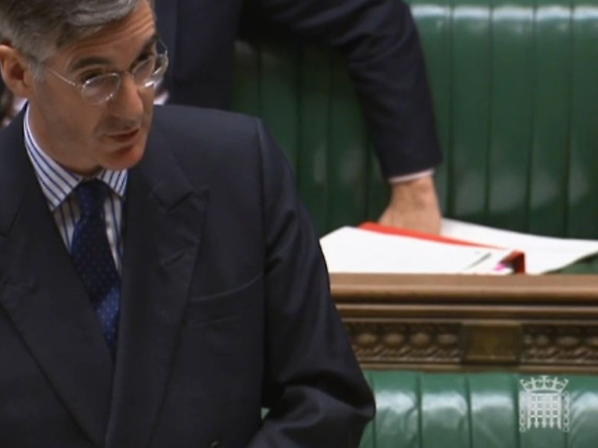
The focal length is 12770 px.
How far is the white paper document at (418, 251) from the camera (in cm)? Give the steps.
Edge pixels: (322, 249), (518, 251)
True span: about 24.3 cm
Apparent span = sqrt((518 - 322)^2 + (251 - 249)^2) = 196 px
Distance from the camera = focal length * true span / apparent span = 12770 * 24.3 / 196 = 1583.2 cm
